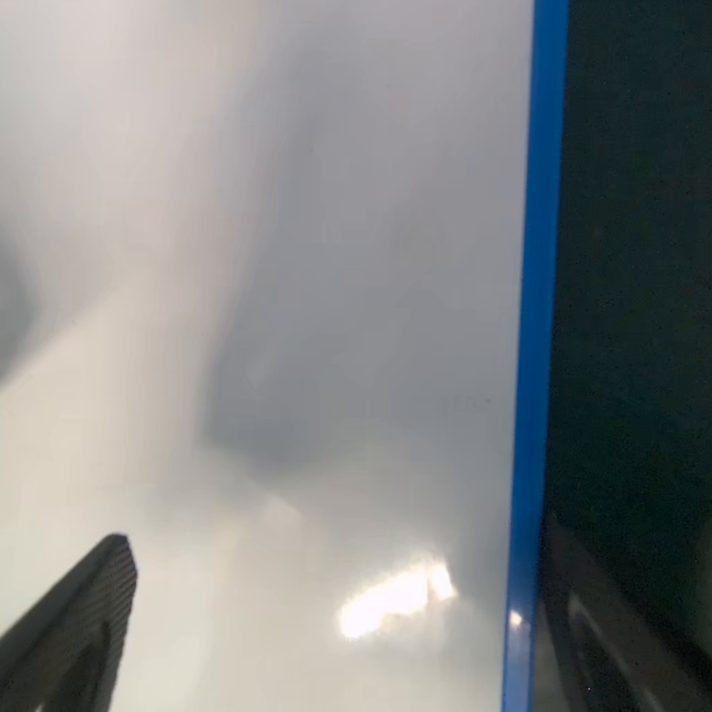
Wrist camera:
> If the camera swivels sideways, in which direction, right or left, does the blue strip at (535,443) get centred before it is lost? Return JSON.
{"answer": "right"}
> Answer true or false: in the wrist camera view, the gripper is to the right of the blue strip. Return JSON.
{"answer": "false"}
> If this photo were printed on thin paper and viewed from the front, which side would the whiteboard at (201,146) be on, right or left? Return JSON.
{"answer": "left"}
